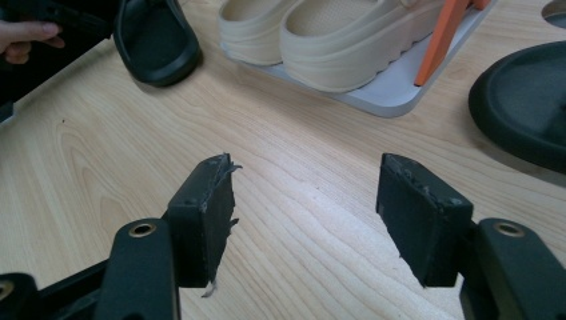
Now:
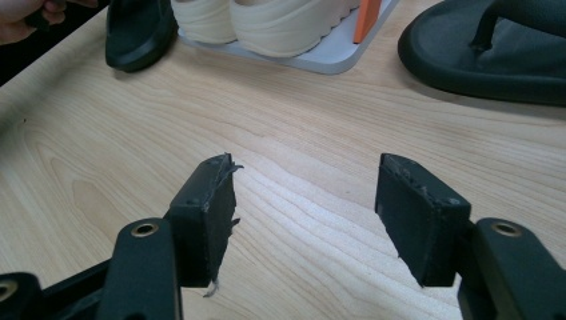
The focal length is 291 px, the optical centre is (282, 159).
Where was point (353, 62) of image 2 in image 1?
[411, 106]
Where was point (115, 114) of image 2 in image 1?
[149, 127]
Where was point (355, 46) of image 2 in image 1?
[417, 88]
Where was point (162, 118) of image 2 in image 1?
[196, 140]
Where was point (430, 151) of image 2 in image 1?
hidden
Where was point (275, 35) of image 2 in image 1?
[327, 69]
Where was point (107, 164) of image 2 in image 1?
[136, 184]
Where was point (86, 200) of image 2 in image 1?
[112, 222]
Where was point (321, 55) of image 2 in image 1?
[375, 94]
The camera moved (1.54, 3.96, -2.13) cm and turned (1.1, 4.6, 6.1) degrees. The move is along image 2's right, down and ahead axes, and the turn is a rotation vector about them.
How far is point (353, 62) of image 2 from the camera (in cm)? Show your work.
In image 1: (411, 106)
Lens distortion: small
Corrected for the turn = (411, 106) rotated by (-1.1, -4.6, -6.1) degrees = (378, 102)
Shift in y = 102 - 62 = 40 px
Pixels from centre = 102 - 159 = -57 px
Depth = (focal length * move down - pixels from centre * move ahead) / shift = (291 * 3.96 - (-57) * (-2.13)) / 40 = (1152.36 - 121.41) / 40 = 1030.95 / 40 = 25.8 cm
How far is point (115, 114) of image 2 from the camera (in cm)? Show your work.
In image 1: (149, 127)
Lens distortion: small
Corrected for the turn = (149, 127) rotated by (-1.1, -4.6, -6.1) degrees = (117, 148)
Shift in y = 148 - 114 = 34 px
Pixels from centre = 148 - 159 = -11 px
Depth = (focal length * move down - pixels from centre * move ahead) / shift = (291 * 3.96 - (-11) * (-2.13)) / 34 = (1152.36 - 23.43) / 34 = 1128.93 / 34 = 33.2 cm
